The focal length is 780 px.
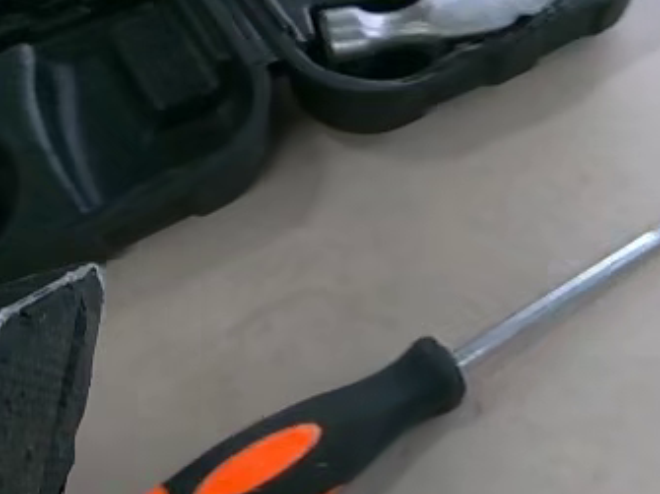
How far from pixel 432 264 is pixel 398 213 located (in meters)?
0.02

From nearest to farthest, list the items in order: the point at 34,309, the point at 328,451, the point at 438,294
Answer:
the point at 34,309 < the point at 328,451 < the point at 438,294

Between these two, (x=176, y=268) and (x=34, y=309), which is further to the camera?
(x=176, y=268)

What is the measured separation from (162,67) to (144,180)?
1.62 inches

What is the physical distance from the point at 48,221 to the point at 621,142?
0.17 m

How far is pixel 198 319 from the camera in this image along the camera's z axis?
0.21 metres

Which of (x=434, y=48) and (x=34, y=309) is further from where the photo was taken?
(x=434, y=48)

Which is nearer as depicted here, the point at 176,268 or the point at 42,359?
the point at 42,359

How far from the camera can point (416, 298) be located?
21.7 cm

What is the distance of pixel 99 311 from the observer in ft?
0.32

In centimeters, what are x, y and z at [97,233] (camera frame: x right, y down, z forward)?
(-6.2, -0.4, 20.6)

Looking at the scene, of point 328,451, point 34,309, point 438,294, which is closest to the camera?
point 34,309

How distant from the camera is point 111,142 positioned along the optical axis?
23.3cm

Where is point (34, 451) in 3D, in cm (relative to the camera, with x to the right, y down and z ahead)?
(-3.0, 2.1, 7.9)

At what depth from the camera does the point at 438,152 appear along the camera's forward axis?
244mm

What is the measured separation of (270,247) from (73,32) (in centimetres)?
10.8

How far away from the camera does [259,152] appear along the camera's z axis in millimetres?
222

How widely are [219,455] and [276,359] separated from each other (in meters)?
0.03

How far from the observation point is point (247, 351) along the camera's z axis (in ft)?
0.69

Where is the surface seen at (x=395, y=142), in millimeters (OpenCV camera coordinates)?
(21, -33, 246)

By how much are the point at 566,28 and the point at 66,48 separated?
0.546 ft

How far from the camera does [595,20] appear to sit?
0.837 feet

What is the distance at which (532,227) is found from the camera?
228mm
